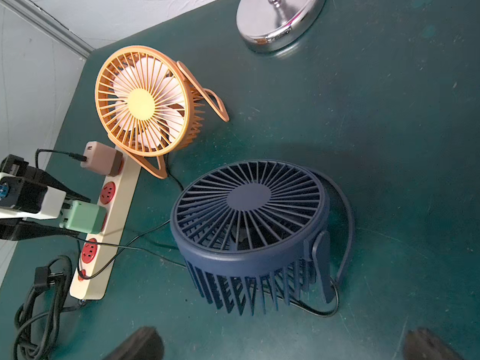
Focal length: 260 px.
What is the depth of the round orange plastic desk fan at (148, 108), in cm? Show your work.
Physical size: about 14.0 cm
Edge pixels: (116, 144), (187, 68)
Size in the image = sqrt((187 - 116)^2 + (144 - 68)^2) = 104 px
Depth = focal length * physical size / size in the image = 260 * 14.0 / 104 = 35.0 cm
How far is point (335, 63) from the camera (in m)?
0.336
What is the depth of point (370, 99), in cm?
29.8
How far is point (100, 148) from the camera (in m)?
0.407
